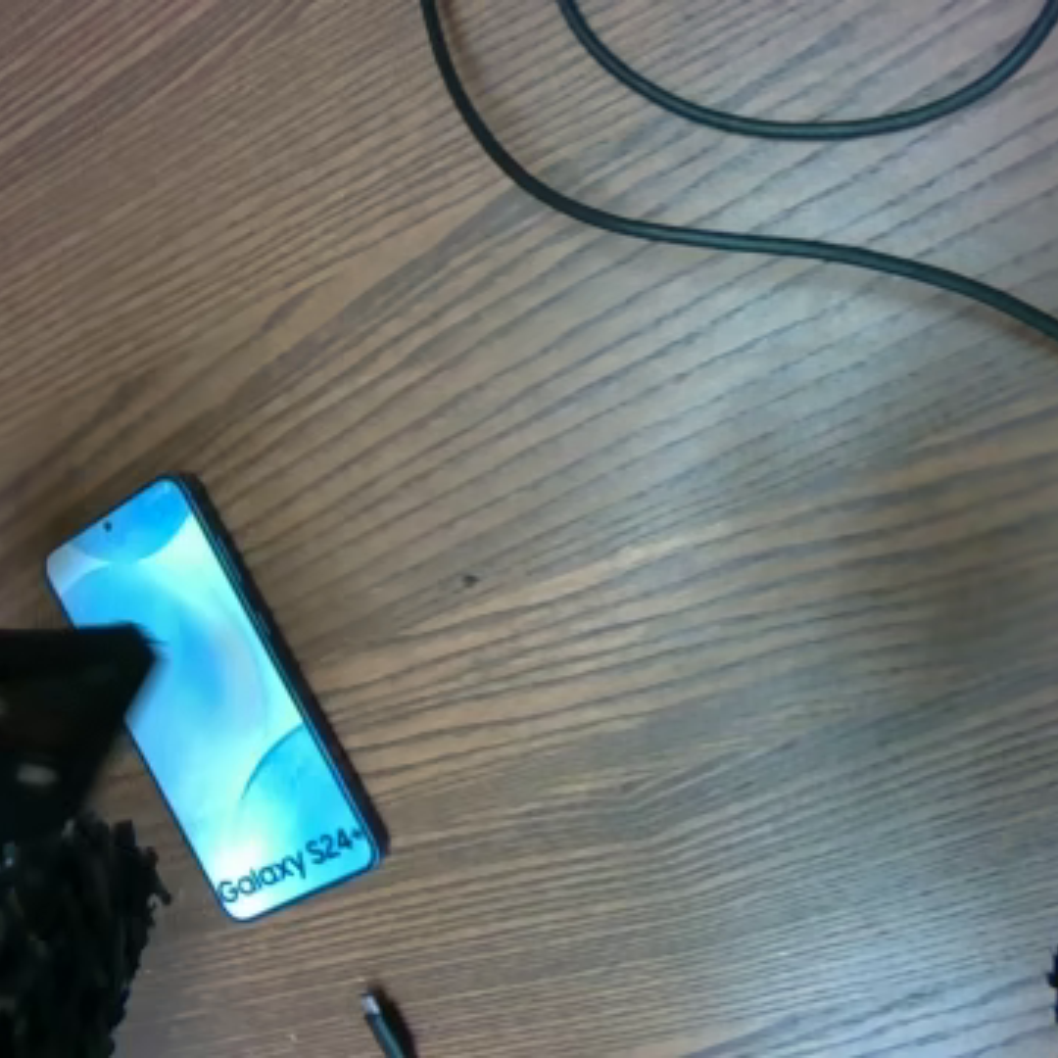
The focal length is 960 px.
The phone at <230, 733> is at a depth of 34 cm.
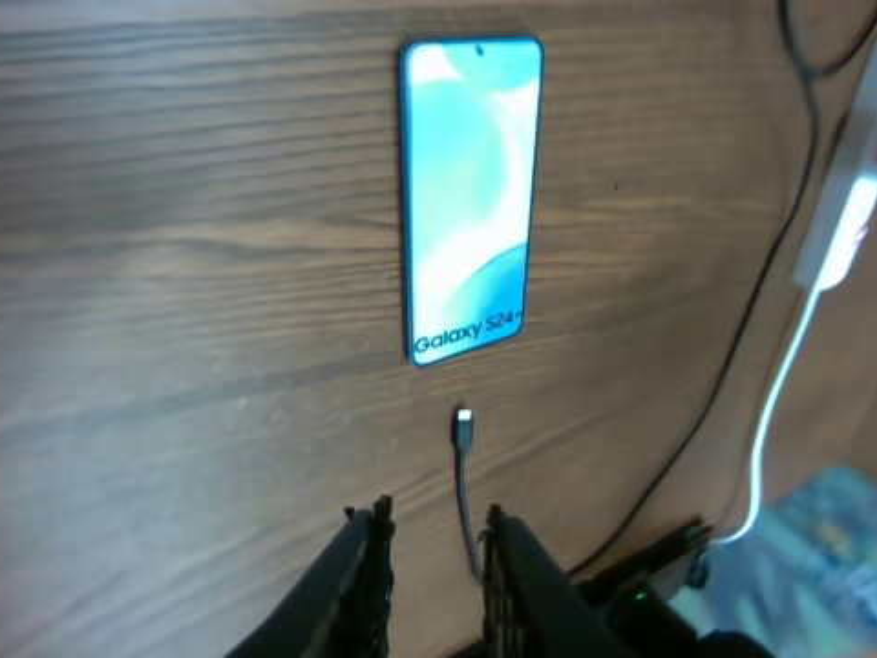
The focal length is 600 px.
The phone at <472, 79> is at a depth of 26 cm.
